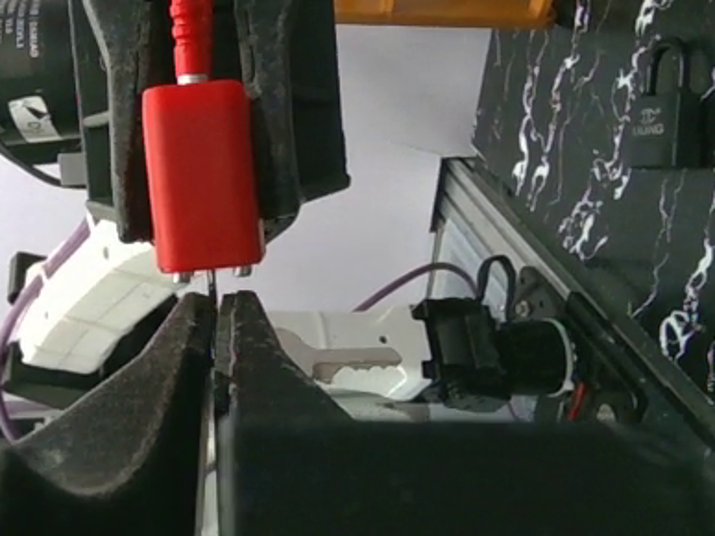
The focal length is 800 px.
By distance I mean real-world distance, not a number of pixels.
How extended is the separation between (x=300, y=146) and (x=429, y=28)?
27.95 inches

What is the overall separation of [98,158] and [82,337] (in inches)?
11.44

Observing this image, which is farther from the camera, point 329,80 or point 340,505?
point 329,80

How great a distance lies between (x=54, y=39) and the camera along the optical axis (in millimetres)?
268

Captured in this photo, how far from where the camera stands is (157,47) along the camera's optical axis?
0.537 feet

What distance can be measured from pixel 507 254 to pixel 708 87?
0.318m

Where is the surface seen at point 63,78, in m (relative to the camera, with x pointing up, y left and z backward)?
(0.067, 0.105, -0.271)

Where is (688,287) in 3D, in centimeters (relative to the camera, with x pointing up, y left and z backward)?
(-1.1, -21.7, -56.2)

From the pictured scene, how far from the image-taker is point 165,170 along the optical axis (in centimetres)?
12.5

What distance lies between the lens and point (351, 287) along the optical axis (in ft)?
3.336

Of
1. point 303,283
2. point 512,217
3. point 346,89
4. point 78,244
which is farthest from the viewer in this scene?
point 303,283

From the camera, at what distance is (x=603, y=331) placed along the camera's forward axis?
660 mm

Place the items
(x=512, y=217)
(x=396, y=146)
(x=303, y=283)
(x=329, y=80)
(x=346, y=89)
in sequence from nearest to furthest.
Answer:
(x=329, y=80)
(x=512, y=217)
(x=346, y=89)
(x=396, y=146)
(x=303, y=283)

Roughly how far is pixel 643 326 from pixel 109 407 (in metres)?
0.574

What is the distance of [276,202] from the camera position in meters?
0.140

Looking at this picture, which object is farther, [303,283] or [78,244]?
[303,283]

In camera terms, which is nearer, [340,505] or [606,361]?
[340,505]

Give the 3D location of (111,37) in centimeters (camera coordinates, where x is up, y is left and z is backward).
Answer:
(4.9, 5.2, -16.2)

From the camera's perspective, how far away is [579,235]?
689 millimetres

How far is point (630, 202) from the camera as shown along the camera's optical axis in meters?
0.616

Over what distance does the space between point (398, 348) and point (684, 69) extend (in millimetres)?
275

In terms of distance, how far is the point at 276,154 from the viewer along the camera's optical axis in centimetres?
14.3

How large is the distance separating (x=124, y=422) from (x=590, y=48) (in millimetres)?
644
